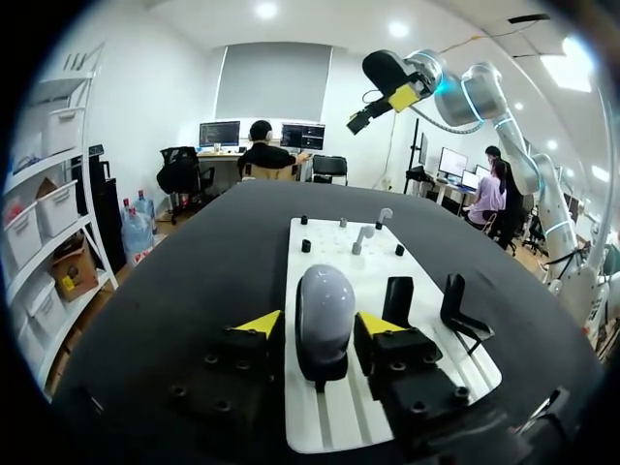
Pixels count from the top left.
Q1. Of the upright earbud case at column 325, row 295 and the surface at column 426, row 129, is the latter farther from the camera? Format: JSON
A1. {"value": true}

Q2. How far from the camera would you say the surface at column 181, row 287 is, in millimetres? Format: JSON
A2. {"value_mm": 160}

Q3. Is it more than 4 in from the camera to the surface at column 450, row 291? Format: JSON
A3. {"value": true}

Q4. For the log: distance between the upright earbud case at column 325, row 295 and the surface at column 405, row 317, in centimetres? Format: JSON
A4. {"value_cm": 7.8}

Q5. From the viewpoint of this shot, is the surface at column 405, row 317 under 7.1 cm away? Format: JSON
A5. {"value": false}

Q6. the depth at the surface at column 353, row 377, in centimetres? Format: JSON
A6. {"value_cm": 10.2}

